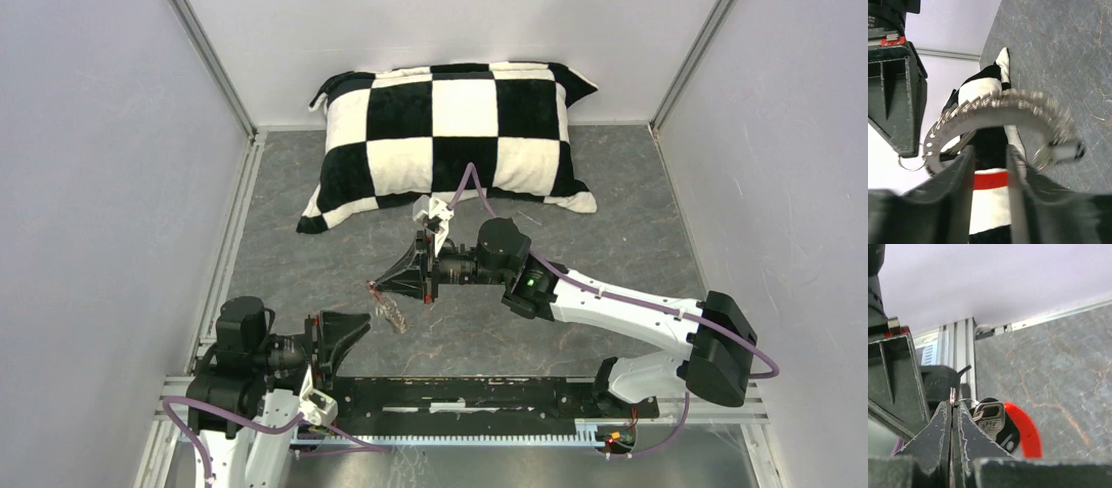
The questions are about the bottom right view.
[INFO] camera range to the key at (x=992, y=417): 16.3 centimetres
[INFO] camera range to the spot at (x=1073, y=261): 61.9 centimetres
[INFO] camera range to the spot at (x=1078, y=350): 55.1 centimetres
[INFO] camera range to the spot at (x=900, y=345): 20.9 centimetres
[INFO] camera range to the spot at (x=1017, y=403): 50.9 centimetres
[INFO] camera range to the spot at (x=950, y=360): 62.5 centimetres
